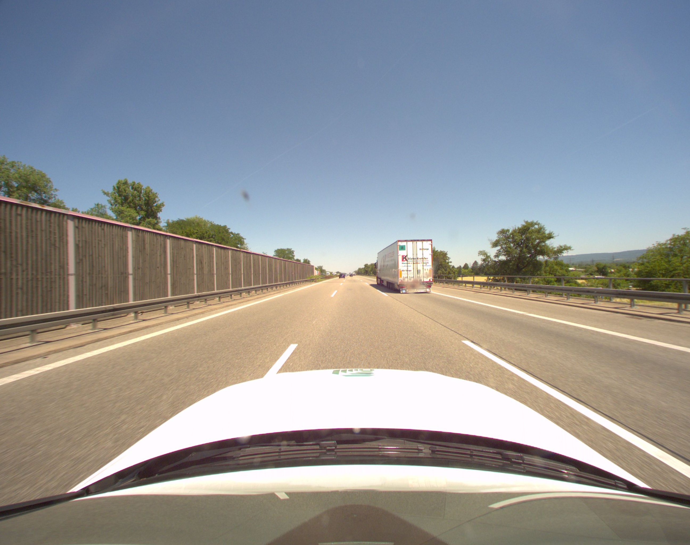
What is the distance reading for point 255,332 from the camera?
273 inches

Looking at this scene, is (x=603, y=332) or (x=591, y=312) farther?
(x=591, y=312)

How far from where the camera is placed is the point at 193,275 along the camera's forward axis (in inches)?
530

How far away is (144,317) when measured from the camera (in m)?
9.15

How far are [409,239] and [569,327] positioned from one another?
11.8m

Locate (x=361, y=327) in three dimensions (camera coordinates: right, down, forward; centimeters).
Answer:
(32, 157, 727)

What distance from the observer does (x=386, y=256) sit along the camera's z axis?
25.2 m

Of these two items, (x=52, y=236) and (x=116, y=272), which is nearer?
(x=52, y=236)

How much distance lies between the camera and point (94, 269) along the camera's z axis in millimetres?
8224

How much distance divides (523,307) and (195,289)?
1556 centimetres

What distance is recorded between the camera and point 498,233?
55.8 meters

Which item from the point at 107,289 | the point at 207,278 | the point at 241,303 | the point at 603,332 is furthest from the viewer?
the point at 207,278

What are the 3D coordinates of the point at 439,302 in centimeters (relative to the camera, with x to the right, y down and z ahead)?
(450, 156, 1301)

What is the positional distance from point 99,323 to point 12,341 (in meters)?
2.09

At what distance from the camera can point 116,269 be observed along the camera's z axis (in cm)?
902

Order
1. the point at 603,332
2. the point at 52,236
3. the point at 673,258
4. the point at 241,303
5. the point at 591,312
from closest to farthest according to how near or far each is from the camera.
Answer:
1. the point at 603,332
2. the point at 52,236
3. the point at 591,312
4. the point at 241,303
5. the point at 673,258

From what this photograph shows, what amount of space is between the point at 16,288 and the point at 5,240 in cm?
115

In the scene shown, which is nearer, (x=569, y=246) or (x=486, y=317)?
(x=486, y=317)

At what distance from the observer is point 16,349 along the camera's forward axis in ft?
17.4

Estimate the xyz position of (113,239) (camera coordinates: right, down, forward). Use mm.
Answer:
(-8159, -1061, 8893)

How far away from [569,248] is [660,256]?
33059mm

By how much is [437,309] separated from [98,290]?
12004 mm

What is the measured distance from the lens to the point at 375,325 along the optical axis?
7576mm
